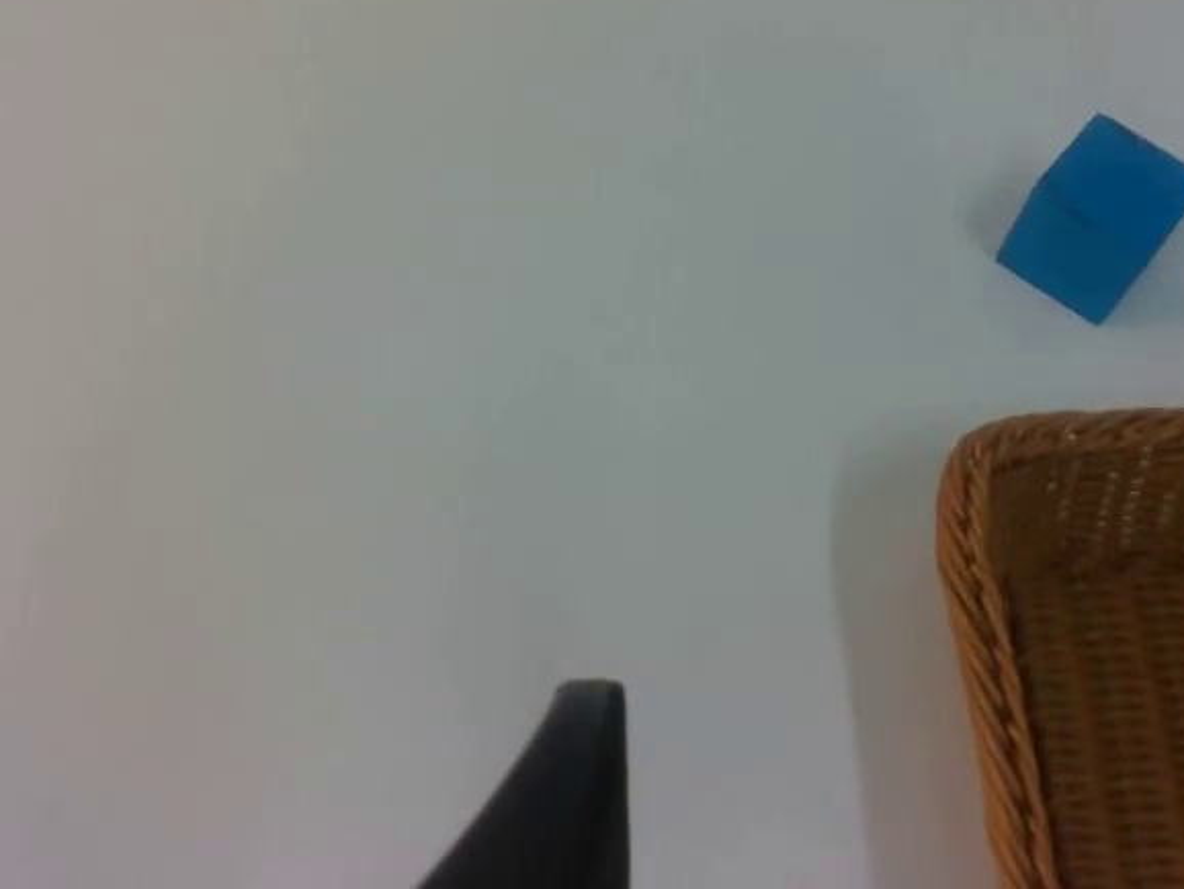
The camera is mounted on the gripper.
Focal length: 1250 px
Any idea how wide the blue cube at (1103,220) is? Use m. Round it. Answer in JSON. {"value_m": 0.05}
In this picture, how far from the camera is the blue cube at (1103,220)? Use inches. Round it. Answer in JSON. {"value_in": 18}
